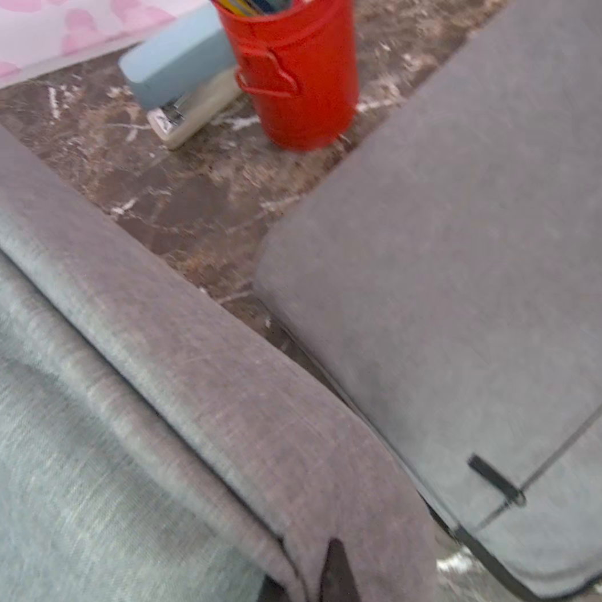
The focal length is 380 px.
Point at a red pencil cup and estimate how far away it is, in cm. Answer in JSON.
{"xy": [296, 46], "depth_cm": 24.9}
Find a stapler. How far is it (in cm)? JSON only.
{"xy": [178, 69], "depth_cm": 31.7}
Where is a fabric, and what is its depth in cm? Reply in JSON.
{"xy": [49, 462], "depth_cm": 9.8}
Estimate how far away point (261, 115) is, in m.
0.319
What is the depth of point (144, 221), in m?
0.363
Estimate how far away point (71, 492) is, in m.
0.098
